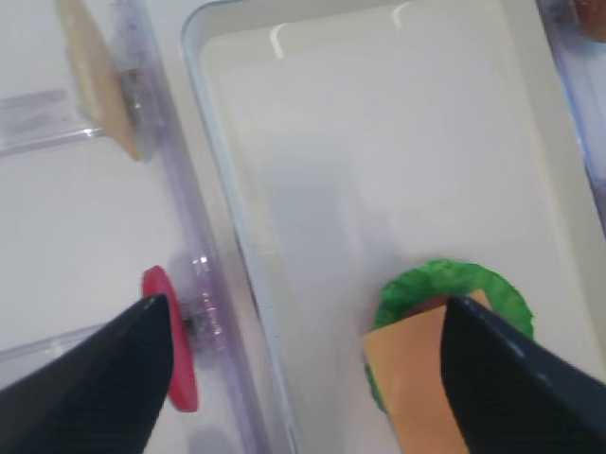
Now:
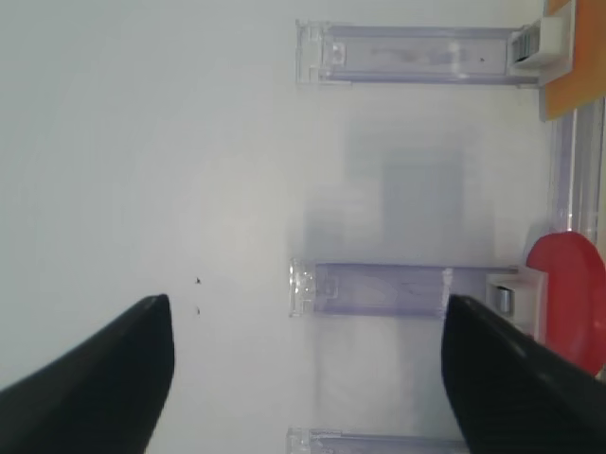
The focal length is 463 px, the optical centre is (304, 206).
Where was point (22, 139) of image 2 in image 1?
out of view
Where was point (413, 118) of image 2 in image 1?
[10, 192]
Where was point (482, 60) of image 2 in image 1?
[64, 119]
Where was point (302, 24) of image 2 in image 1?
out of view
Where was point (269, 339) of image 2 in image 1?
out of view
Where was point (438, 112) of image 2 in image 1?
[36, 179]
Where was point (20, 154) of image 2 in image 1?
out of view
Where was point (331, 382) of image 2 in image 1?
out of view
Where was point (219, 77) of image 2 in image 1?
out of view
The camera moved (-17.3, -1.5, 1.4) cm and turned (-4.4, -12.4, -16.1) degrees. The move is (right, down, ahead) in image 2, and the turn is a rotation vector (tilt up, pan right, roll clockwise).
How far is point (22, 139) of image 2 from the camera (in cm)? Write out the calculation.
Match in image 1: out of view, so can't triangulate
Depth by eye ≈ 30.7 cm
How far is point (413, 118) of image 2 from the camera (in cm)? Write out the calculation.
Match in image 1: (10, 192)
Lens distortion: small
Corrected for the turn = (10, 192) rotated by (4.4, 12.4, 16.1) degrees = (150, 99)
Shift in x = 150 − 413 = -263 px
Pixels from centre = 150 − 304 = -154 px
Depth = (focal length × move right − pixels from centre × move ahead) ÷ shift = (463 × (-17.3) − (-154) × 1.4) ÷ (-263) = (-8009.9 − (-215.6)) ÷ (-263) = -7794.3 ÷ (-263) = 29.6 cm
